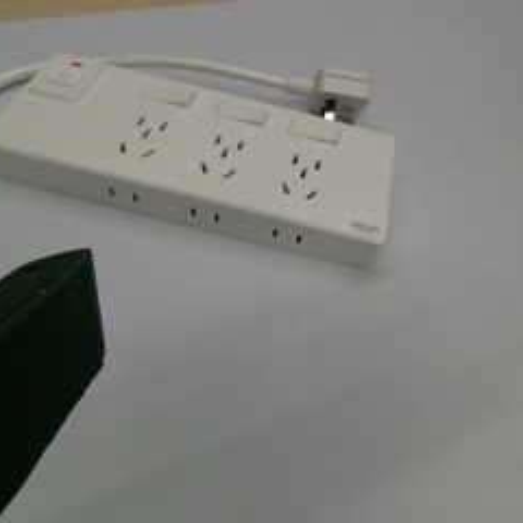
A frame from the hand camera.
The depth of the power strip at (175, 151) is 25 centimetres.
The estimated length of the power strip at (175, 151) is 21 centimetres.
